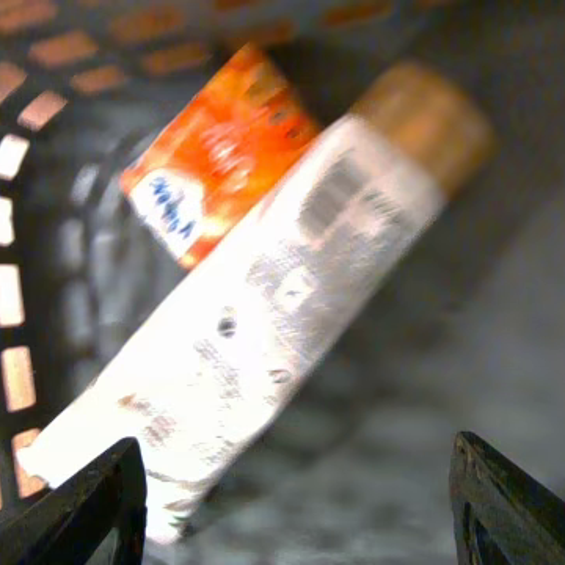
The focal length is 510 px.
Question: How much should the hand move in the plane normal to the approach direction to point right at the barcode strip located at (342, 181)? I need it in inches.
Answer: 0.6in to the right, then 1.1in up

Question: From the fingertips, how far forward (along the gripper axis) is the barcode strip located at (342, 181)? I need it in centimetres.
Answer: 9.5cm

